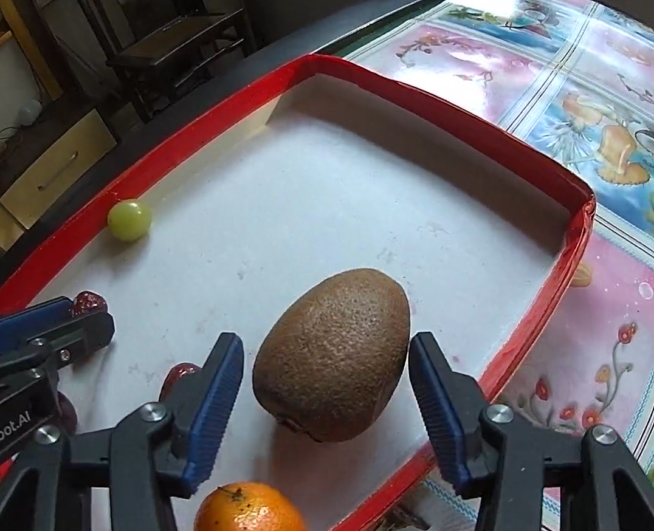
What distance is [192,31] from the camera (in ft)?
3.48

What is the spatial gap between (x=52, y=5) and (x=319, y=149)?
1.76 m

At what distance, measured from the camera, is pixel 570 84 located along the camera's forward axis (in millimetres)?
224

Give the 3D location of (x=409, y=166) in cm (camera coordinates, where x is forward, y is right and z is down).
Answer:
(19.5, 4.5, -5.4)

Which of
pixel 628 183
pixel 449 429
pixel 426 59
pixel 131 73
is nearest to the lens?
pixel 449 429

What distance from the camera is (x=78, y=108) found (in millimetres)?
1256

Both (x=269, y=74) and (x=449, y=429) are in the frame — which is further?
(x=269, y=74)

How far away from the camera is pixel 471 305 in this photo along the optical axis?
0.15 metres

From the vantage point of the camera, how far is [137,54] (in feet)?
3.45

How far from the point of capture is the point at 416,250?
167mm

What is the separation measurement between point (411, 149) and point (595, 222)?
112 mm

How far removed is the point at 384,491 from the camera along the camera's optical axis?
100 mm

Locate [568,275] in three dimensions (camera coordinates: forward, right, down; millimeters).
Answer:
(120, 91, 5)

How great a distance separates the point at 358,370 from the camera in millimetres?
106

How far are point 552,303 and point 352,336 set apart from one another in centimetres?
7.3

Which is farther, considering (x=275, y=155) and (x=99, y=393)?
(x=275, y=155)

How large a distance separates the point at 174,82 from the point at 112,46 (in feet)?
1.31

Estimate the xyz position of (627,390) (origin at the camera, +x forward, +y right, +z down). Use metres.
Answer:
(0.117, 0.130, 0.056)

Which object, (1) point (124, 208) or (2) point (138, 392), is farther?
(1) point (124, 208)

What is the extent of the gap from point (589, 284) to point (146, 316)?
21.5 cm

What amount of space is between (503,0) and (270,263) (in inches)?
15.54

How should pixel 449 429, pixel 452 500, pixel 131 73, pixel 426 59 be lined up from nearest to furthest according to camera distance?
pixel 449 429 < pixel 452 500 < pixel 426 59 < pixel 131 73

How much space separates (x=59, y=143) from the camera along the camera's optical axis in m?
1.18
